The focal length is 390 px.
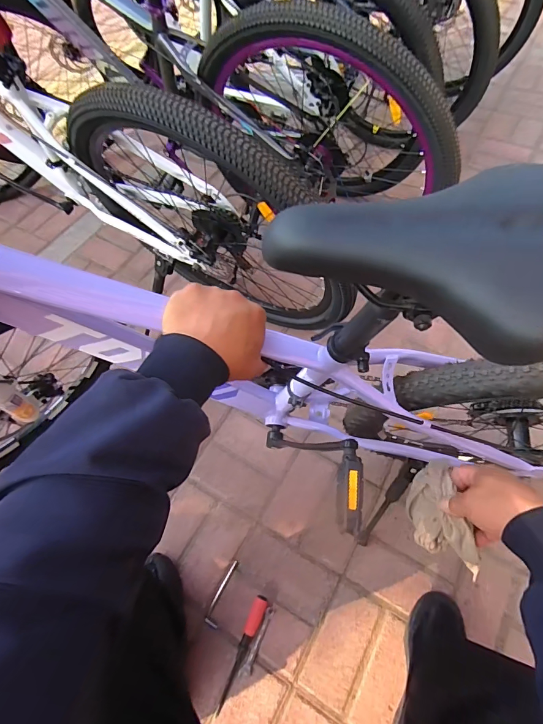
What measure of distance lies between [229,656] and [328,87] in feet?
4.16

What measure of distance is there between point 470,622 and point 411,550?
0.15 meters

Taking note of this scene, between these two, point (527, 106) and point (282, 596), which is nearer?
point (282, 596)

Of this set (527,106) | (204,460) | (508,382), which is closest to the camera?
(508,382)

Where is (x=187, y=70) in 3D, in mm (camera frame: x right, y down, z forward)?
(-176, -611, 821)

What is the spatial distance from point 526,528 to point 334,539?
0.51 m

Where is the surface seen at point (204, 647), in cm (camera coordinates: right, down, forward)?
(-12.6, 53.9, 73.9)

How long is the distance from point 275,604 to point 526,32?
5.713ft

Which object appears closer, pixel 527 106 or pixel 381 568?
pixel 381 568

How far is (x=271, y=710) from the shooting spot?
27.17 inches

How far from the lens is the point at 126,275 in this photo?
1.18 m

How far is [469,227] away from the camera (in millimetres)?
250

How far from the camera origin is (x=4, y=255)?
353 mm

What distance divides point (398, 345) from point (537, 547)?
2.388ft

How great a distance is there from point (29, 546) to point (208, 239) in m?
0.61

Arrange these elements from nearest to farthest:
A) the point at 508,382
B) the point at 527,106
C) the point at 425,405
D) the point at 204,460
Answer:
the point at 508,382 → the point at 425,405 → the point at 204,460 → the point at 527,106

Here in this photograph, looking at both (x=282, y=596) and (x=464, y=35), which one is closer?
(x=282, y=596)

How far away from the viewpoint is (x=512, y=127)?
4.653ft

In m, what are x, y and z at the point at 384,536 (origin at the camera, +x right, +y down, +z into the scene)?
(0.236, 0.364, 0.819)

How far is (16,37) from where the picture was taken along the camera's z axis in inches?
37.95

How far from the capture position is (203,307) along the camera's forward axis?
1.264 ft

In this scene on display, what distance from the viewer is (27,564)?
0.729 ft

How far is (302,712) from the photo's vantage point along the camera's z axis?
2.261ft
